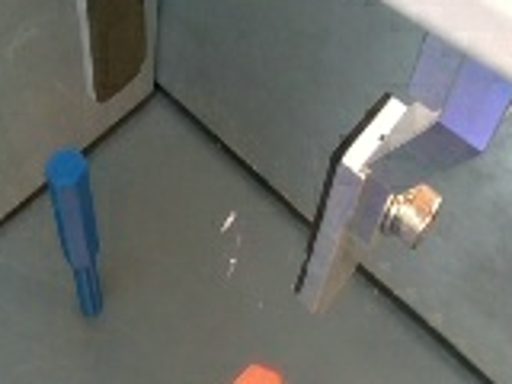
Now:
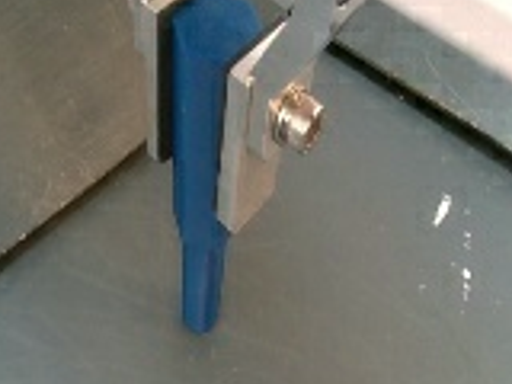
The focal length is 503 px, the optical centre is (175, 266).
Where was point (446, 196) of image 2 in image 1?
[232, 214]
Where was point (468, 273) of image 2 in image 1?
[233, 261]
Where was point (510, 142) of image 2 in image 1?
[272, 181]
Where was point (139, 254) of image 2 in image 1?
[44, 249]
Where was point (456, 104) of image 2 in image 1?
[246, 154]
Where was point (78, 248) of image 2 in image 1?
[8, 245]
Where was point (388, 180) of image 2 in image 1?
[200, 203]
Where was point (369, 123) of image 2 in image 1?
[196, 164]
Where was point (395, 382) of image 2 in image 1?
[179, 322]
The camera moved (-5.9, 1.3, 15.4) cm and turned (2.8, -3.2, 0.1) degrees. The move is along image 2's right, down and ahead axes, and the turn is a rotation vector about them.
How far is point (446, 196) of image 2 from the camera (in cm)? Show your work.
In image 1: (232, 214)
Lens distortion: small, but non-square pixels can throw off triangulation
Estimated depth ~ 22.9 cm
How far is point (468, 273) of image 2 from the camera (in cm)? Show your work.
In image 1: (233, 261)
Lens distortion: small
With the camera's turn undone = (233, 261) rotated by (-2.8, 3.2, -0.1) degrees = (262, 286)
Shift in x = 262 - 468 = -206 px
Pixels from centre = 262 - 175 = 87 px
Depth = (focal length * move right - pixels from centre * move ahead) / shift = (503 * (-5.9) - 87 * 15.4) / (-206) = (-2967.7 - 1339.8) / (-206) = -4307.5 / (-206) = 20.9 cm
